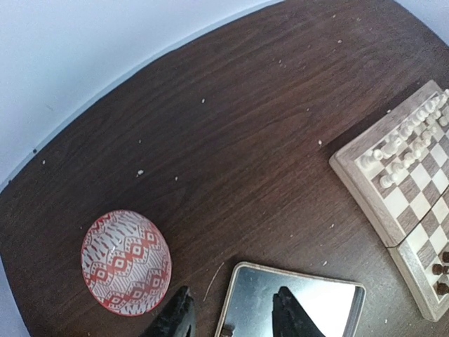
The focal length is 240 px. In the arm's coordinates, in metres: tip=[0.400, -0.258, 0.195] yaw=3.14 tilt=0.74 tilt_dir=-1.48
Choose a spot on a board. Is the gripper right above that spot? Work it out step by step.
Board: at (407, 212)
Going straight down, the gripper lands at: (245, 267)
Offset right in the image ≈ 0.213 m
Offset up in the image ≈ 0.053 m
Image right, in the arm's axes = (cos(yaw), sin(yaw)) = (cos(3.14), sin(3.14)) = (-1.000, 0.002)
Image up, in the arm's axes = (-sin(yaw), cos(yaw)) = (-0.002, -1.000)
Move = offset right × image right + offset up × image up = 0.213 × (-1.000, 0.002) + 0.053 × (-0.002, -1.000) = (-0.213, -0.053) m
Goal = tip + move = (0.400, -0.258) + (-0.213, -0.053) = (0.187, -0.311) m
Length of the move = √((-0.213)² + (-0.053)²) = 0.219 m
Lined up (within 0.02 m)? 0.219 ≥ 0.02, so no
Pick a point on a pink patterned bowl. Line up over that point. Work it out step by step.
Pink patterned bowl: at (125, 254)
Going straight down, the gripper lands at: (245, 267)
Offset right in the image ≈ -0.154 m
Offset up in the image ≈ 0.008 m
Image right, in the arm's axes = (cos(yaw), sin(yaw)) = (cos(3.14), sin(3.14)) = (-1.000, 0.002)
Image up, in the arm's axes = (-sin(yaw), cos(yaw)) = (-0.002, -1.000)
Move = offset right × image right + offset up × image up = -0.154 × (-1.000, 0.002) + 0.008 × (-0.002, -1.000) = (0.154, -0.008) m
Goal = tip + move = (0.400, -0.258) + (0.154, -0.008) = (0.554, -0.266) m
Length of the move = √(0.154² + (-0.008)²) = 0.154 m
Lined up to begin with (within 0.02 m)? 0.154 ≥ 0.02, so no
